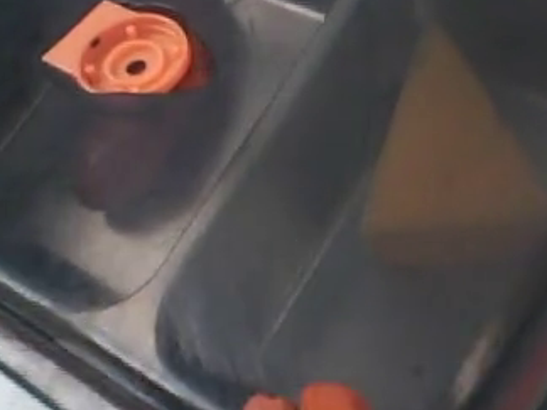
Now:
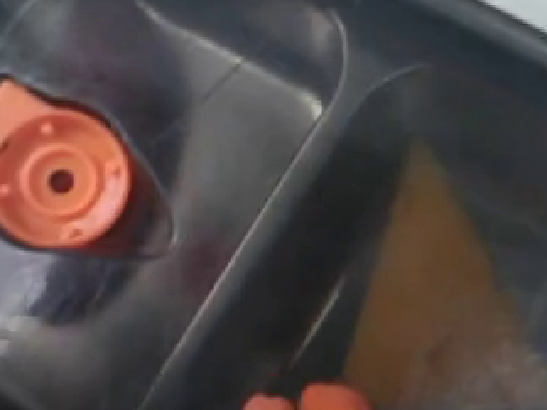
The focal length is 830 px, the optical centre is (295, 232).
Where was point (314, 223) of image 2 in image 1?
[343, 77]
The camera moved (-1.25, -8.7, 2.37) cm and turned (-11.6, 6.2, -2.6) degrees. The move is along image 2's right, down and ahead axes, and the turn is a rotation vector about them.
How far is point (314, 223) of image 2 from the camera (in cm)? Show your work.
In image 1: (343, 77)
Lens distortion: small
Without the rotation = (343, 77) rotated by (11.6, -6.2, 2.6) degrees = (264, -106)
Shift in y = -106 - 223 = -329 px
Pixels from centre = -106 - 232 = -338 px
Depth = (focal length × move down - pixels from centre × move ahead) / shift = (830 × (-8.7) - (-338) × 2.37) / (-329) = (-7221 - (-801.06)) / (-329) = -6419.94 / (-329) = 19.5 cm
